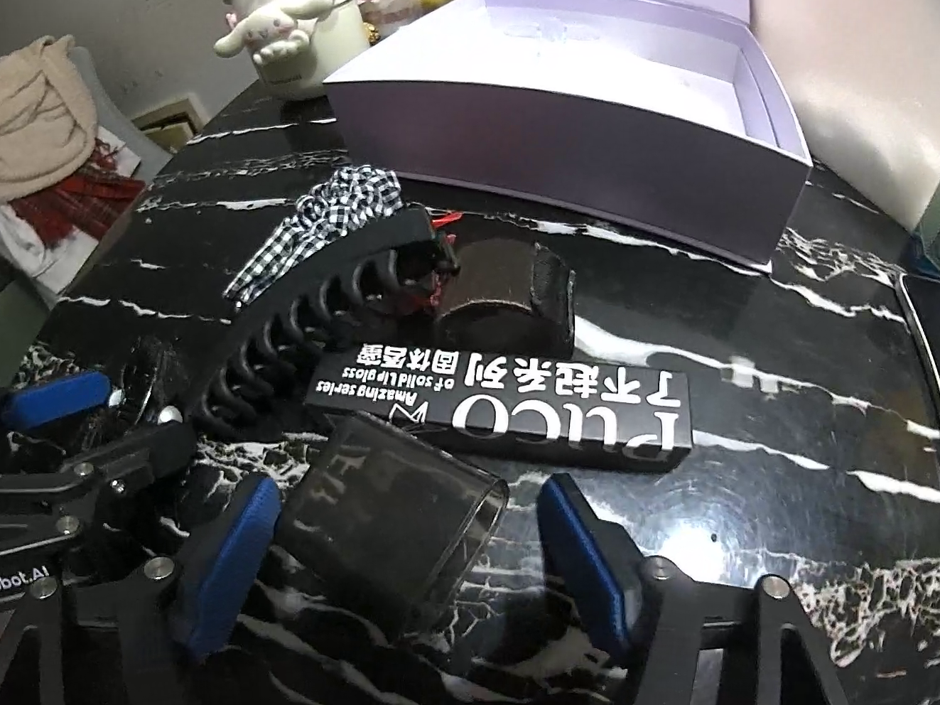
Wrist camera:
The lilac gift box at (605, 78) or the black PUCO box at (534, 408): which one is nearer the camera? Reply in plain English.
The black PUCO box sits closer.
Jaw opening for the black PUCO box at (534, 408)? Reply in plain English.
I'd estimate 2.9 cm.
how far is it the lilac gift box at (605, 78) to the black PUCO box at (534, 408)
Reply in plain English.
roughly 26.3 cm
